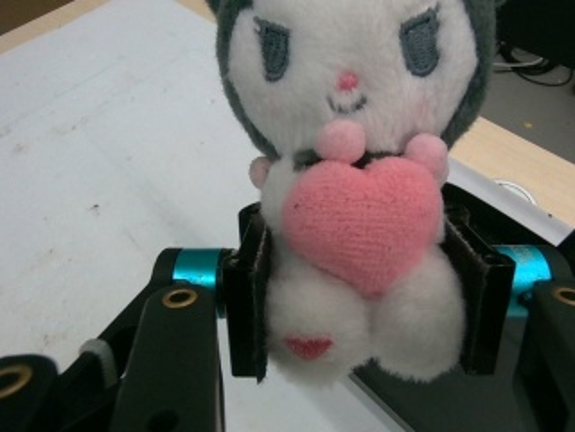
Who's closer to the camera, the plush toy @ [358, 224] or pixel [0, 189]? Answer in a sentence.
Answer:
The plush toy @ [358, 224] is in front.
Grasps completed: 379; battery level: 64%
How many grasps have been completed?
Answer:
379 grasps
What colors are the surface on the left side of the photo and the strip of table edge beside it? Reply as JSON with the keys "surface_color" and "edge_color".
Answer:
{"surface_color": "white", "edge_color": "light wood brown"}
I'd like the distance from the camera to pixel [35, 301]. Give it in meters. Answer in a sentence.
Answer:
I'd estimate 0.307 m.
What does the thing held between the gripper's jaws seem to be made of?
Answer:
Soft, fuzzy plush fabric
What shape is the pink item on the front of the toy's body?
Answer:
A heart
